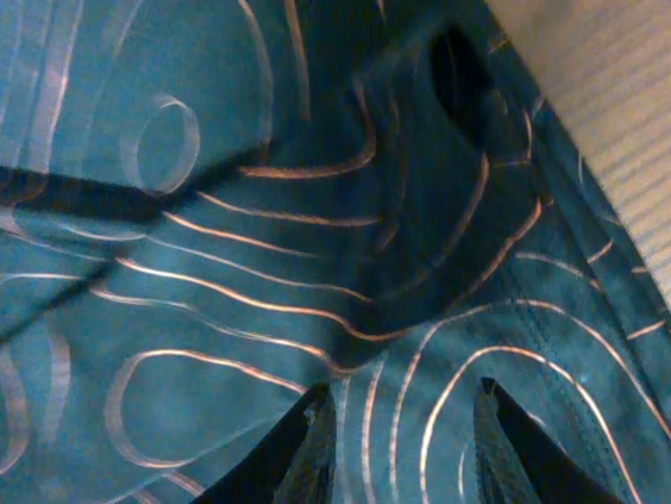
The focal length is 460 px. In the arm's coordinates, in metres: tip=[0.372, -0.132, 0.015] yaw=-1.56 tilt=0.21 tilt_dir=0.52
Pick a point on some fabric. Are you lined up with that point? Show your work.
Fabric: pixel (397, 259)
Spot straight below the gripper: (410, 361)
Error right in the picture ≈ -0.004 m
Error up in the picture ≈ 0.028 m
Picture right, in the arm's axes = (cos(yaw), sin(yaw)) = (cos(-1.56), sin(-1.56)) = (0.011, -1.000)
Picture up, in the arm's axes = (-sin(yaw), cos(yaw)) = (1.000, 0.011)
Move = error right × picture right + error up × picture up = -0.004 × (0.011, -1.000) + 0.028 × (1.000, 0.011) = (0.028, 0.004) m
New position = tip + move = (0.372, -0.132) + (0.028, 0.004) = (0.400, -0.128) m
Distance to move = √(0.028² + 0.004²) = 0.028 m
Lined up (within 0.02 m)? 0.028 ≥ 0.02, so no
